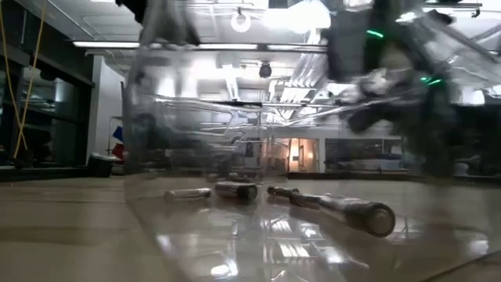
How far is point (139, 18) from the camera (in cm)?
45.9
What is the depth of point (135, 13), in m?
0.45
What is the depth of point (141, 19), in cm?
46.9
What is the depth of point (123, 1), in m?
0.44
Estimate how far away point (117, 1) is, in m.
0.45
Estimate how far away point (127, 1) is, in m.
0.44
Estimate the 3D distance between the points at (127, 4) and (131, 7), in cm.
1.0
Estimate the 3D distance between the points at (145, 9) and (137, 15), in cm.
2.2
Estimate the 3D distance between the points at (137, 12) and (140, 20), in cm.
2.5
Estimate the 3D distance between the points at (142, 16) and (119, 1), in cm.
4.1
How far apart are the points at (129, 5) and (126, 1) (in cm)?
0.7
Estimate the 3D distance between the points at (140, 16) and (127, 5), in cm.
2.5
